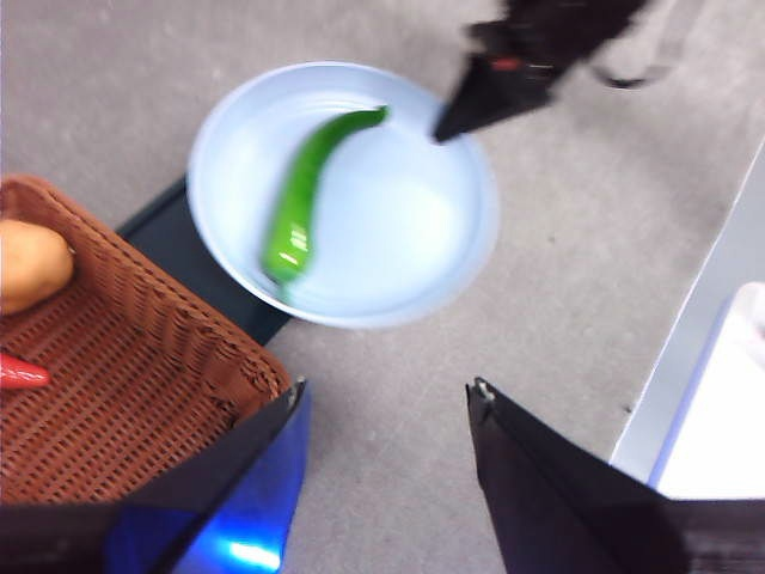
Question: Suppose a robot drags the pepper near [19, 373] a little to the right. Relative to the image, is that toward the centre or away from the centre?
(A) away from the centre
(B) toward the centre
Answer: B

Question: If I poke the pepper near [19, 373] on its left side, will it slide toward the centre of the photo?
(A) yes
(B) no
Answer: A

